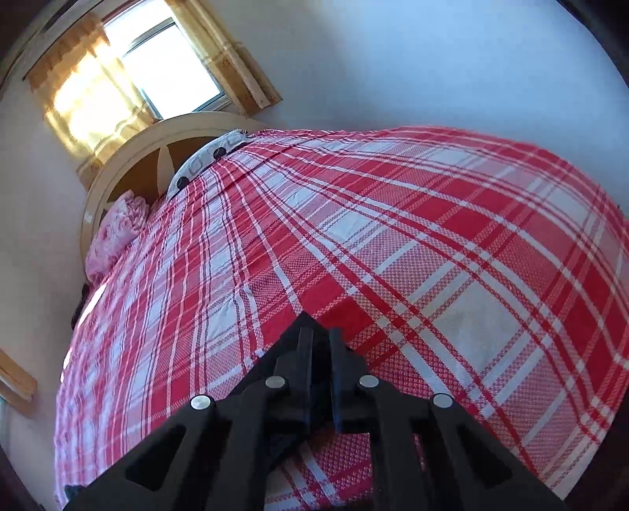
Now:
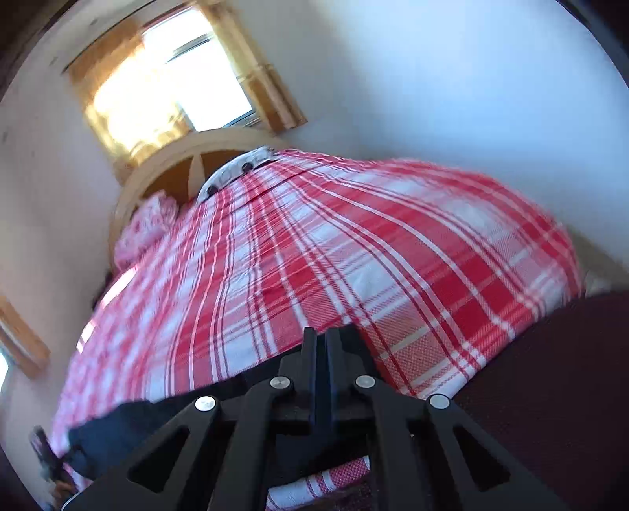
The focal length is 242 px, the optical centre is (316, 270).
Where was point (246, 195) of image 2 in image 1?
[220, 184]
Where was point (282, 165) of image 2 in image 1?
[259, 145]
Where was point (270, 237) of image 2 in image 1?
[256, 230]
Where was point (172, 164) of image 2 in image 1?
[139, 159]
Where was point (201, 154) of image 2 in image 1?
[168, 144]
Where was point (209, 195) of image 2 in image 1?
[179, 188]
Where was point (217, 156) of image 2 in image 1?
[185, 145]
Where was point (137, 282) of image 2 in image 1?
[107, 300]
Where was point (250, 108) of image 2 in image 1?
[218, 91]
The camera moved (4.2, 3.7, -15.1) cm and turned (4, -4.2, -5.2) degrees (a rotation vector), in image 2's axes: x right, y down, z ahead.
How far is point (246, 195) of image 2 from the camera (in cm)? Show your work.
Same point in image 1: (220, 184)
Lens distortion: too large to triangulate
Depth ≈ 96.8 cm
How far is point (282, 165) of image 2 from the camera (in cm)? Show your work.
Same point in image 1: (259, 145)
Lens distortion: too large to triangulate
Depth ≈ 117.3 cm
